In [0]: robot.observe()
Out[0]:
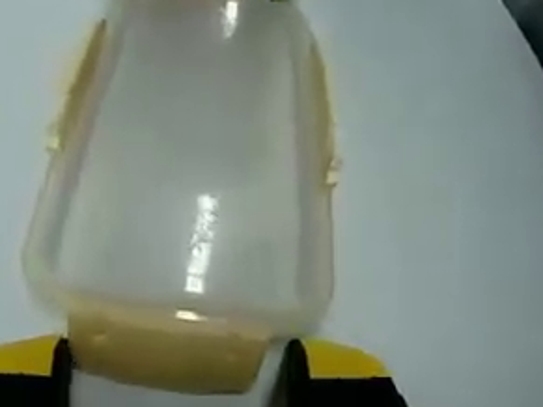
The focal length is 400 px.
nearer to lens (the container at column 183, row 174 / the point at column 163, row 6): the container at column 183, row 174
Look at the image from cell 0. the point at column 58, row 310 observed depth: 0.122 m
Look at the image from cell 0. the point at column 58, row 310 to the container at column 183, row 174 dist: 0.072 m
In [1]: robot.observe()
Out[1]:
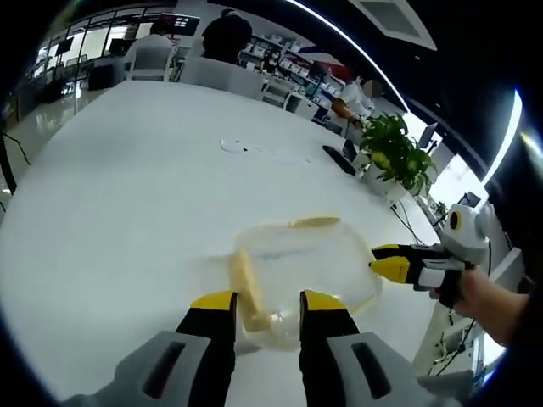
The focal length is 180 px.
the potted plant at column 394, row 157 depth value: 0.523 m
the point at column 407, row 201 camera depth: 1.030 m
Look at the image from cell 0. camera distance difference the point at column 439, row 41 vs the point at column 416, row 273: 0.081 m
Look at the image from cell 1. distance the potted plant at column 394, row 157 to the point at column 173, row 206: 0.692 m
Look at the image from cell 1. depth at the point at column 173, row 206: 0.208 m
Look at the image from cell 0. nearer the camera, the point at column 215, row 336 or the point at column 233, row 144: the point at column 215, row 336
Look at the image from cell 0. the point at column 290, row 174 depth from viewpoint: 0.166 m
